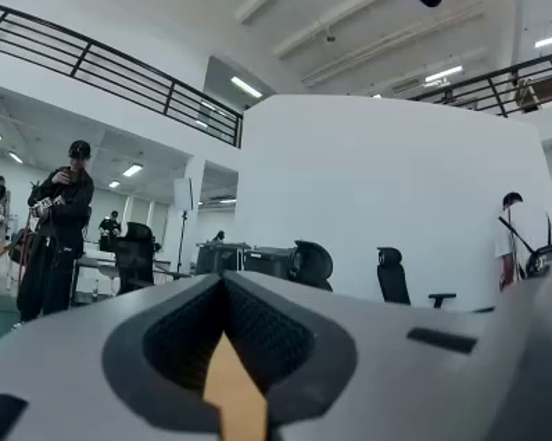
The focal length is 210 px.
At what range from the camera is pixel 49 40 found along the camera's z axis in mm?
1052

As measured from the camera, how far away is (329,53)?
522.3 centimetres

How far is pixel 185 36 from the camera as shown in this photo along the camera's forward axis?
2.87 meters

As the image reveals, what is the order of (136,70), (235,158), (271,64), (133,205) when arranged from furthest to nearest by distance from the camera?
(133,205) > (271,64) > (235,158) > (136,70)

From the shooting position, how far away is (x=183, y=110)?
3021 mm

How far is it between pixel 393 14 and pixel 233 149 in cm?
575.0

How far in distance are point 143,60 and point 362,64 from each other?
263.30 inches

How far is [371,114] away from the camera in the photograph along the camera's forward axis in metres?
2.52

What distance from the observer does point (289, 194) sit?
10.178 ft

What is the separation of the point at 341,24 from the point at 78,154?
6632 mm

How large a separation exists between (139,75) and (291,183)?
296.9 centimetres

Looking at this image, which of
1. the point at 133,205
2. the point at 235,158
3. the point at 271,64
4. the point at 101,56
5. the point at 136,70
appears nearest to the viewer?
the point at 101,56

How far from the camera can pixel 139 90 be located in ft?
7.66

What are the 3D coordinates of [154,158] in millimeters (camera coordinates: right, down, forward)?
(-2365, -1156, 3520)

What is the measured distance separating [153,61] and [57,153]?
326.5 centimetres

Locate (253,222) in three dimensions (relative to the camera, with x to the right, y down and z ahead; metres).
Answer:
(-0.362, 0.040, 3.414)

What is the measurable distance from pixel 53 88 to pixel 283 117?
3504 millimetres

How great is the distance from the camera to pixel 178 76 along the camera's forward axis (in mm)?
2910

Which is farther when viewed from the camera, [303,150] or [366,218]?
[303,150]

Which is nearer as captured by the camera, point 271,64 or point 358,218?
point 358,218

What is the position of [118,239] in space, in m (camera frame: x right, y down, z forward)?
(-1.304, 0.224, 1.486)

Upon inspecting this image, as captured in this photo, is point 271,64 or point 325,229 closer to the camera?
point 325,229

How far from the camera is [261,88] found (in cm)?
491.4
